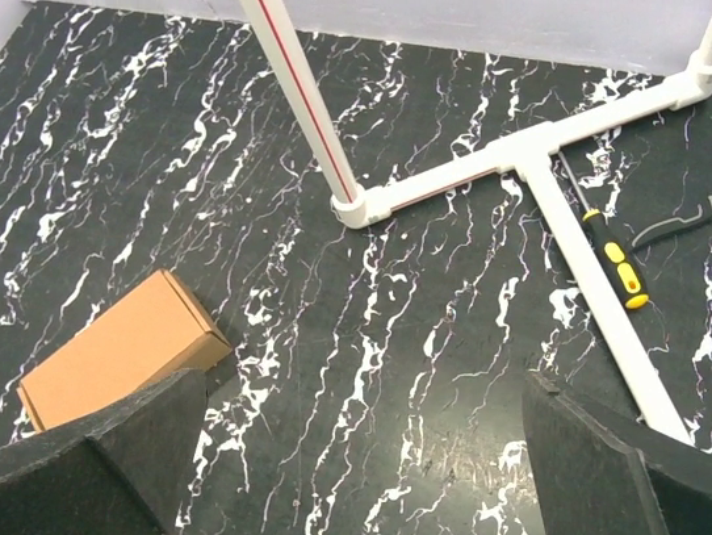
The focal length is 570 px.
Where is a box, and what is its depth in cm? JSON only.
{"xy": [154, 335], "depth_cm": 54.0}
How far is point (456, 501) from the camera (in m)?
0.484
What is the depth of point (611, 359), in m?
0.506
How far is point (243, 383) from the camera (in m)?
0.561
